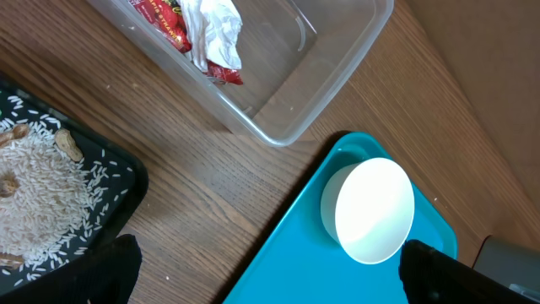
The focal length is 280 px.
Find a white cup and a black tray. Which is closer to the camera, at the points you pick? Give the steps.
White cup: pixel (368, 195), depth: about 34.3 cm
Black tray: pixel (93, 143), depth: about 22.8 cm
Compare the depths: 22.8 < 34.3
Answer: black tray
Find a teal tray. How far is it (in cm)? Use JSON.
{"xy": [300, 271], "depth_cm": 32.4}
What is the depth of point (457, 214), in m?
0.46
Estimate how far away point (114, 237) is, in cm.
23.5
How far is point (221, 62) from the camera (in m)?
0.23
